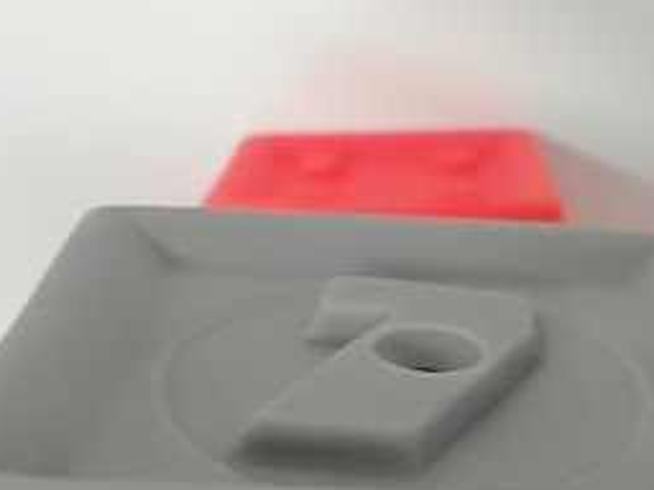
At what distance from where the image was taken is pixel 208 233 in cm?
11.2

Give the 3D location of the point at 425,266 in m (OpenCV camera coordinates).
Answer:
(0.008, 0.002, 0.111)

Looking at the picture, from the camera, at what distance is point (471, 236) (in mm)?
114

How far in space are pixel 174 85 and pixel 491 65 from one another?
0.057 m

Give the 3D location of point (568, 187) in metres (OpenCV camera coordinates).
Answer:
(0.045, -0.011, 0.236)

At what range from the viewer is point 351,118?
0.773ft

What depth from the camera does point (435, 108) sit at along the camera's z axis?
0.234m

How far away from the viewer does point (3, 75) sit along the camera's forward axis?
9.36 inches

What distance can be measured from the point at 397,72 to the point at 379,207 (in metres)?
0.044

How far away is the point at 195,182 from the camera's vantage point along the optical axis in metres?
0.241

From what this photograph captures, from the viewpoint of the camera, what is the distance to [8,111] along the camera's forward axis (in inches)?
9.44

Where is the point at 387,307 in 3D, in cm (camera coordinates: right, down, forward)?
(0.5, 0.5, 10.1)

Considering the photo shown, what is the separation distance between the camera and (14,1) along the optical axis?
0.234 m

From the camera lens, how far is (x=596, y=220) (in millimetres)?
238

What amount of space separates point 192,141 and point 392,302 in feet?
0.467
